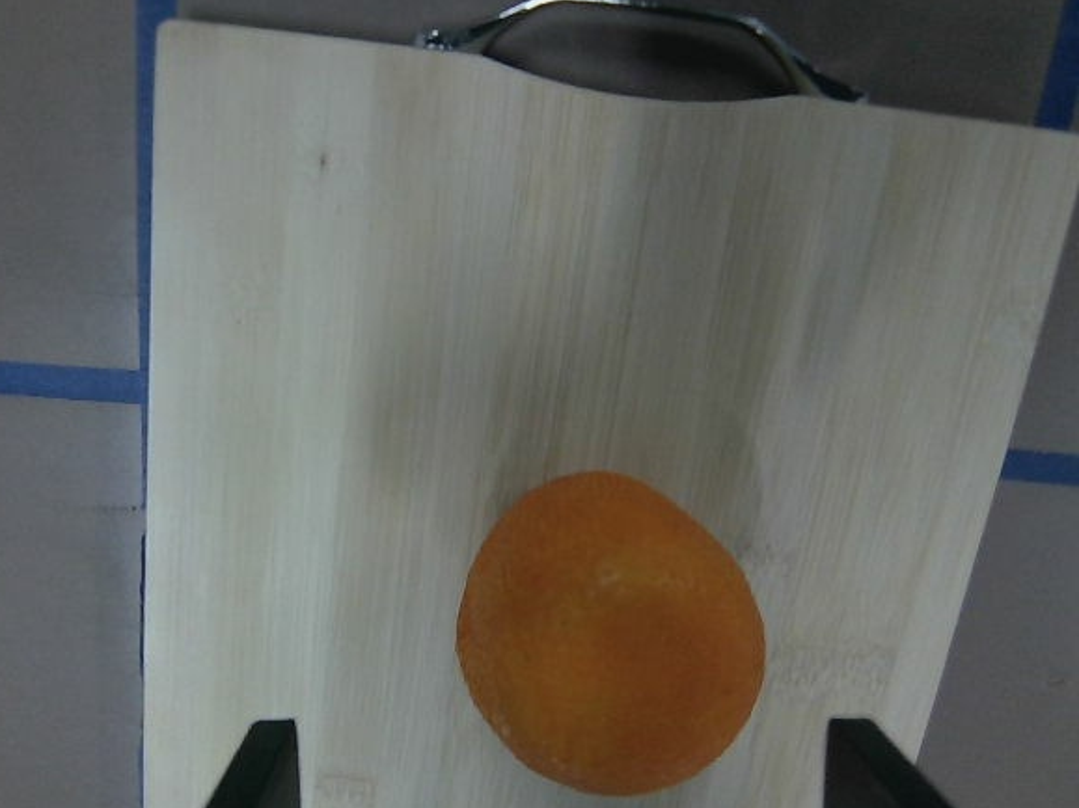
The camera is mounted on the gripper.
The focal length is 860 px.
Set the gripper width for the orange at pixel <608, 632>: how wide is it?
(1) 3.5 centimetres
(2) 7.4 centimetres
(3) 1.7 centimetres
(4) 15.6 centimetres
(2) 7.4 centimetres
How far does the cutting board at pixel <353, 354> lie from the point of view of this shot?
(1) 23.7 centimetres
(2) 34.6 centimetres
(1) 23.7 centimetres
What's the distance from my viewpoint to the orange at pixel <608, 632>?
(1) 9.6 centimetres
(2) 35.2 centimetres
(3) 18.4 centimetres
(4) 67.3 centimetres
(3) 18.4 centimetres
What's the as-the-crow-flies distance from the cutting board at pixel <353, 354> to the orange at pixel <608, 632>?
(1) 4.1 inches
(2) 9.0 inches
(1) 4.1 inches
